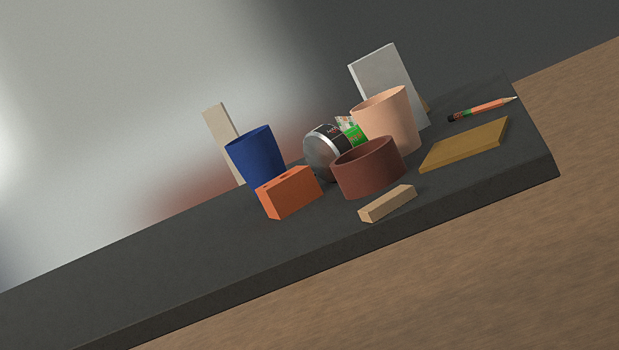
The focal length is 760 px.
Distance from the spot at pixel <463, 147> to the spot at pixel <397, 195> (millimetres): 141 millimetres
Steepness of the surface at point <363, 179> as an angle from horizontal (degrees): 90 degrees
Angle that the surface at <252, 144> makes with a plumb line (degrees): 2 degrees
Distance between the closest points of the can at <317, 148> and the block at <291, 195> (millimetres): 21 millimetres
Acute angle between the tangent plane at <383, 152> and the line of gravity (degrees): 0 degrees
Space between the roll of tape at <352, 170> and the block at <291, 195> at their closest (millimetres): 63 millimetres
